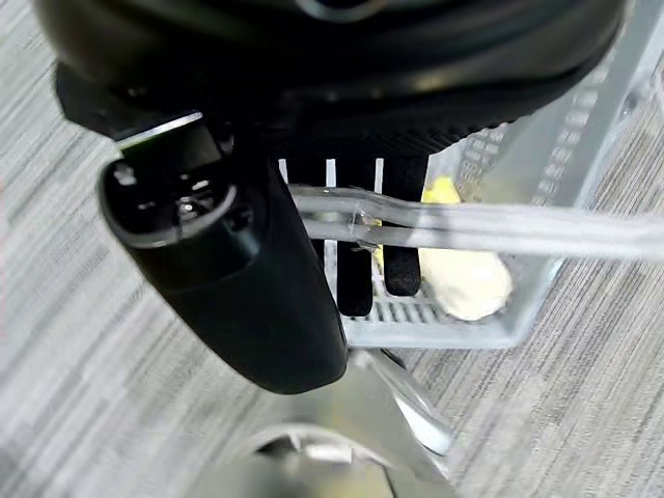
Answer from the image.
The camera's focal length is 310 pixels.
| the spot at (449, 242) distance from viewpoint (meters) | 0.109 |
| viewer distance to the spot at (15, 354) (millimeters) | 644 |
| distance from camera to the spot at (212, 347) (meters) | 0.069 |
